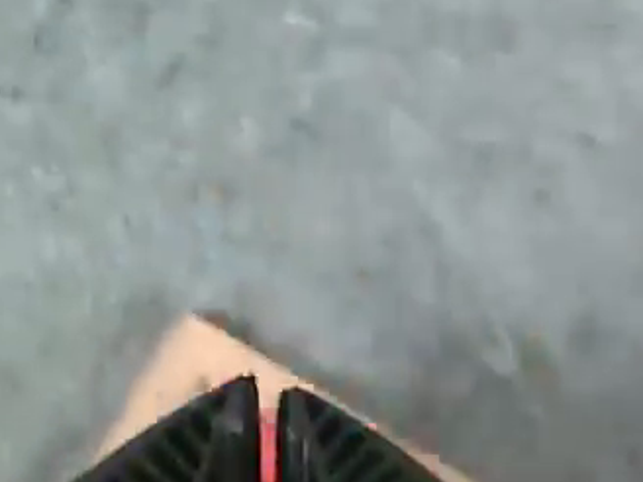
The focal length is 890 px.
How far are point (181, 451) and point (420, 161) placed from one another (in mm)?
98

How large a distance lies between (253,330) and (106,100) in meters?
0.06

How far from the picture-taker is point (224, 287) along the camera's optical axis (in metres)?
0.18

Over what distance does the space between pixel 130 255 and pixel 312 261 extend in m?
0.04

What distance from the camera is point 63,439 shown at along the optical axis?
177mm

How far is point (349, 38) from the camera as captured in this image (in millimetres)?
194

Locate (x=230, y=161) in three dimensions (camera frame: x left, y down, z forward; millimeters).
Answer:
(19, -17, 187)

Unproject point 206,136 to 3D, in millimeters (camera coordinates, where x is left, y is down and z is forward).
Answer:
(24, -22, 187)

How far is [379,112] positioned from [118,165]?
0.06 meters

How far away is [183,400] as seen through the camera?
17.4cm

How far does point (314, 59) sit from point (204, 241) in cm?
4.6

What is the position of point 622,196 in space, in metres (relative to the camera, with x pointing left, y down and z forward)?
(-0.065, -0.009, 0.194)

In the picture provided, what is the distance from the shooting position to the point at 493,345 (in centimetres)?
18.7

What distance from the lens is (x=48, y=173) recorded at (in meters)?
0.18

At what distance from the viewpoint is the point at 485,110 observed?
194 mm

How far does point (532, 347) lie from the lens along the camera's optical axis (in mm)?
188

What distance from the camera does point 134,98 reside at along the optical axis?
0.615 feet
